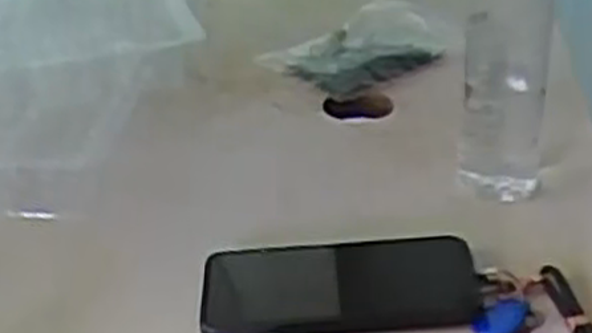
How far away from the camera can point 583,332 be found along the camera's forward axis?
0.57 meters

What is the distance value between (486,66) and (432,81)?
207 mm

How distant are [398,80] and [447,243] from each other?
0.30 metres

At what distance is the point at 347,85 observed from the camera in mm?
879

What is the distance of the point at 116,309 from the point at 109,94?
0.14 m

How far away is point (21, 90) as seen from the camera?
627 millimetres

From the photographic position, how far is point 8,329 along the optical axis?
624mm

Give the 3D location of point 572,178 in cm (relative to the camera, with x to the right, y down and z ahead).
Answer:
(20.7, 0.9, 73.2)

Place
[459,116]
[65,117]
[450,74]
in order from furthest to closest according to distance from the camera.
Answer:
1. [450,74]
2. [459,116]
3. [65,117]

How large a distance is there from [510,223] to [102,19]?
0.30 meters

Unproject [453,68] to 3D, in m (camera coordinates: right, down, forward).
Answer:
(0.145, -0.091, 0.915)

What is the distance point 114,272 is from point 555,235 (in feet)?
0.96

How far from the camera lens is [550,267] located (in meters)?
0.61

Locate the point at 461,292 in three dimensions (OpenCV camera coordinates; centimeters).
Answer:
(11.5, 8.7, 68.2)

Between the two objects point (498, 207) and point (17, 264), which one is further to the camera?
point (498, 207)

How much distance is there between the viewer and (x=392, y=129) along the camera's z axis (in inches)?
32.64

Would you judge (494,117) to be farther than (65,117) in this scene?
Yes

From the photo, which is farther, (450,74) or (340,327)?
(450,74)

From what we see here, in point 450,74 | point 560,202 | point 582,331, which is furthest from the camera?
point 450,74

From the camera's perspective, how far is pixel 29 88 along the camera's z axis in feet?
2.06

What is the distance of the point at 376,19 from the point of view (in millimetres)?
997

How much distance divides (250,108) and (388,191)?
186 mm

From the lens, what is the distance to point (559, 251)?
644 millimetres
